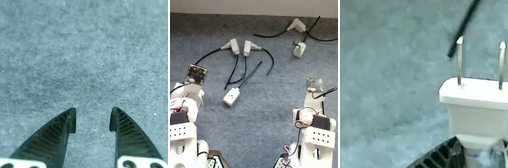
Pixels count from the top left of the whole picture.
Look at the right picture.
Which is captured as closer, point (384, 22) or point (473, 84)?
point (473, 84)

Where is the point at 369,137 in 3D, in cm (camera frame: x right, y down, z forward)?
(-3.8, 3.8, 24.8)

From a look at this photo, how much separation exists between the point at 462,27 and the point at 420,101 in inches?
2.39

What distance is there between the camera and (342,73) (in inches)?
11.36

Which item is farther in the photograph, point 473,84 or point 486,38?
point 486,38

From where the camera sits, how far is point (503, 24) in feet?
0.732

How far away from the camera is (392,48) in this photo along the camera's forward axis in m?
0.271

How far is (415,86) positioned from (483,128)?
133mm

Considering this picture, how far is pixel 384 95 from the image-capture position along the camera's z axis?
0.257 metres

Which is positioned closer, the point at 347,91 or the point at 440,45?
the point at 440,45

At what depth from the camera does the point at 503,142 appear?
117mm

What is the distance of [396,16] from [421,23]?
28mm

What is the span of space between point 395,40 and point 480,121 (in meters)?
0.171

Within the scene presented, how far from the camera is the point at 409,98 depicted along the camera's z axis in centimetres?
24.3

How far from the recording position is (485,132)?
115mm

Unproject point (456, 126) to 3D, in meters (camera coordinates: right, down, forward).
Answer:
(0.011, 0.015, 0.118)

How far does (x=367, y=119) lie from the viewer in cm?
25.6
